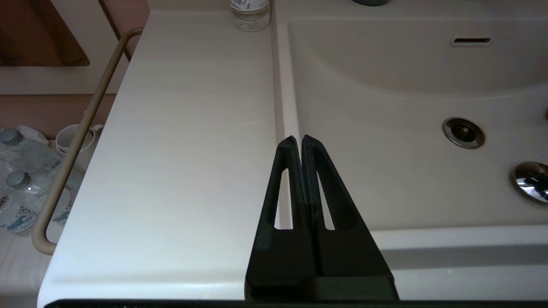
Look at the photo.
- Tell me the distance from the viewpoint to the surface at (155, 24). Measure in metres. A rough figure will do.
= 0.46
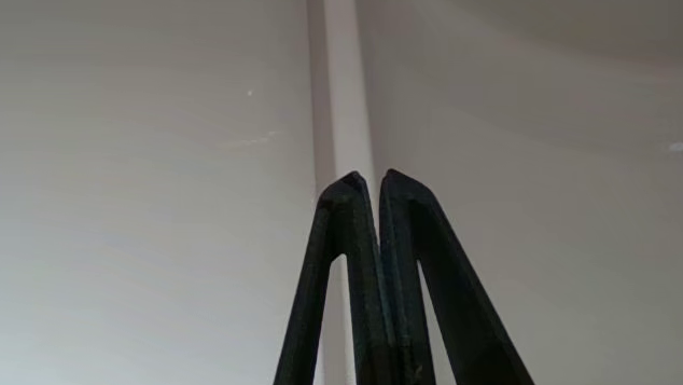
- Tell me the distance from the viewpoint to the surface at (68, 251). Measure in metres. A rough figure will do.
= 0.29
